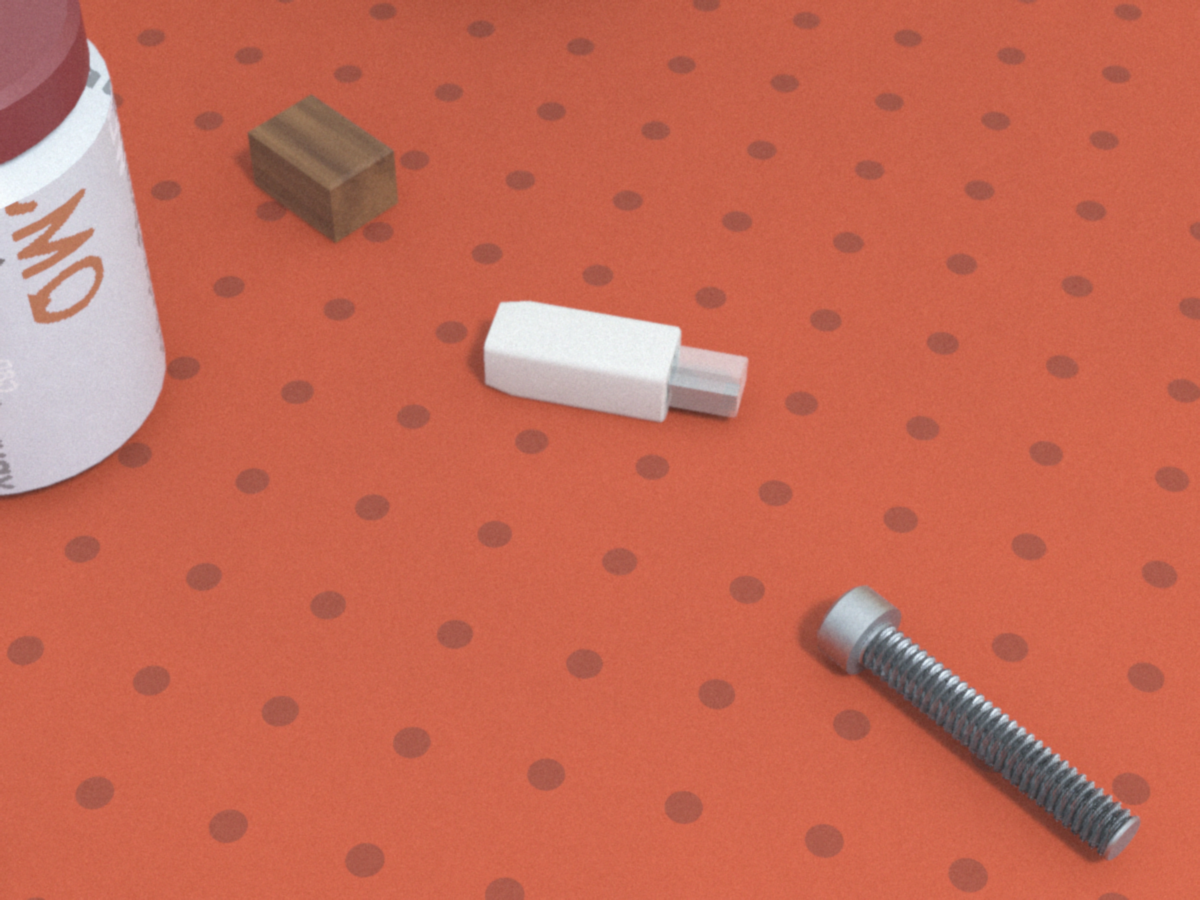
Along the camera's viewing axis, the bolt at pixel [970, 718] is 39.8 centimeters out.
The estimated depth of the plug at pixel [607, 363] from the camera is 45.3 centimeters.
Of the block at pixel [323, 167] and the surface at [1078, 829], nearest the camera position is the surface at [1078, 829].
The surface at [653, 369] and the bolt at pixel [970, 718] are 10.2 centimeters apart.
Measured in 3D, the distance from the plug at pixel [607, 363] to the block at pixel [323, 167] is 8.6 centimeters.
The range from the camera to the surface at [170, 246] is 49.7 centimeters.
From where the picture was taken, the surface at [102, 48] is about 54.5 centimeters away.
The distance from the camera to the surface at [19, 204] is 39.0 centimeters.
